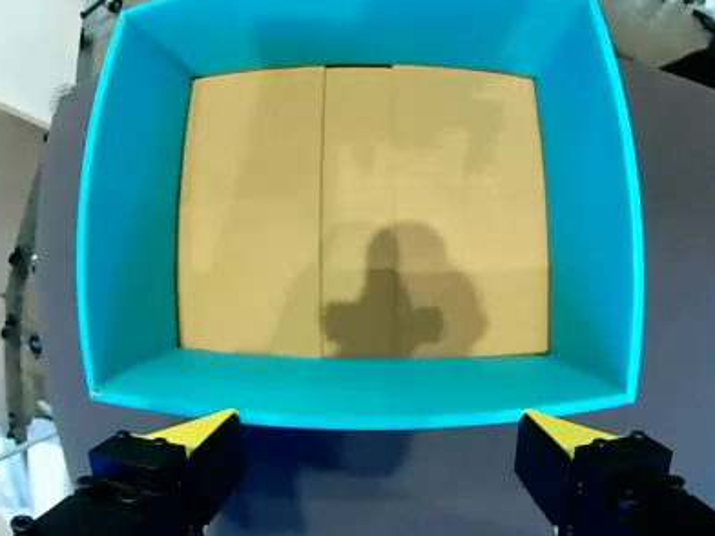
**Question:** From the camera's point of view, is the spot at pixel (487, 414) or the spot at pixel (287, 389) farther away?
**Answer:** spot at pixel (287, 389)

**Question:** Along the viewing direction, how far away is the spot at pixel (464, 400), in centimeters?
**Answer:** 22.5

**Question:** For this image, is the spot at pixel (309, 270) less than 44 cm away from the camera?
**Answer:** yep

